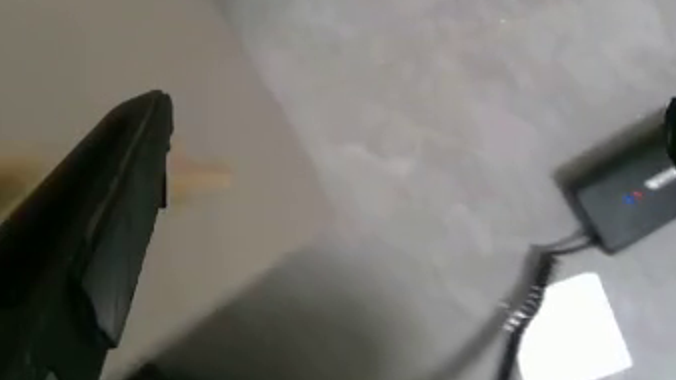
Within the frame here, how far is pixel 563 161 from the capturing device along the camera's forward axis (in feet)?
2.550

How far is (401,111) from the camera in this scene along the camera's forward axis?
79.6cm

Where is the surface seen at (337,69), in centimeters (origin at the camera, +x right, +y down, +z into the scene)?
(-0.1, -15.0, 80.1)

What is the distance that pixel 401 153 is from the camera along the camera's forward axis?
2.625 feet

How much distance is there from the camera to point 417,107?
2.605 feet

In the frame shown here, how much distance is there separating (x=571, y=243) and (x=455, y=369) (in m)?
0.209

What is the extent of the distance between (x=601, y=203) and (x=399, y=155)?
240 millimetres

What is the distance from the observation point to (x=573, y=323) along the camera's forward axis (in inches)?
31.46

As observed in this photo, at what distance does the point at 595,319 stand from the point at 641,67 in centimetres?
31.1

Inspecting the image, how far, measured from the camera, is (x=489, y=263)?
80.0cm

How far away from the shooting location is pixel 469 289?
2.646 ft

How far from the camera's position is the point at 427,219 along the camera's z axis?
803 millimetres

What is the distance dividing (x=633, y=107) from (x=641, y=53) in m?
0.067

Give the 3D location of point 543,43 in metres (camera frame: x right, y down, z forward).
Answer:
(0.250, -0.179, 0.774)

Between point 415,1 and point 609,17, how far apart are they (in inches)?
9.34

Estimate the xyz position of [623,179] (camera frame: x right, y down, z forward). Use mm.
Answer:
(320, -12, 719)

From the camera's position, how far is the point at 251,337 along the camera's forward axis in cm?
83.4

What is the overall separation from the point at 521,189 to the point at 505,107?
0.332 feet
